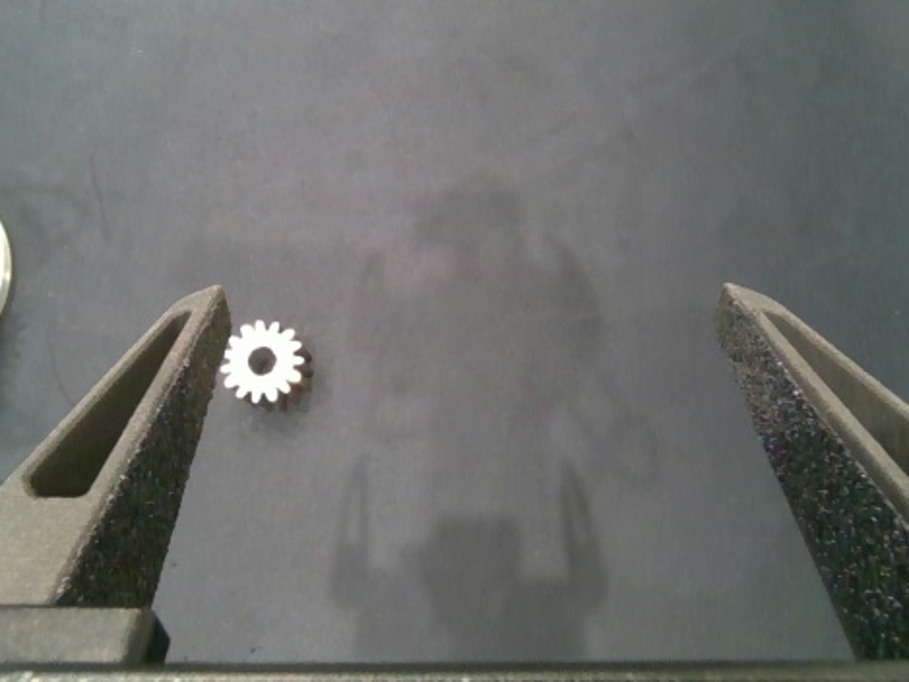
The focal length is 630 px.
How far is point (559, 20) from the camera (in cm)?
39.3
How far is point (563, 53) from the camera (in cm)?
38.7
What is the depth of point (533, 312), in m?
0.344
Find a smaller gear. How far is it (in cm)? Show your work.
Pixel: (264, 369)
Edge pixels: (258, 403), (278, 322)
Apparent size = √((278 - 258)² + (403 - 322)²) = 83 px
Physical size ≈ 4.2 cm
Depth = focal length × physical size / apparent size = 630 × 4.2 / 83 = 31.9 cm
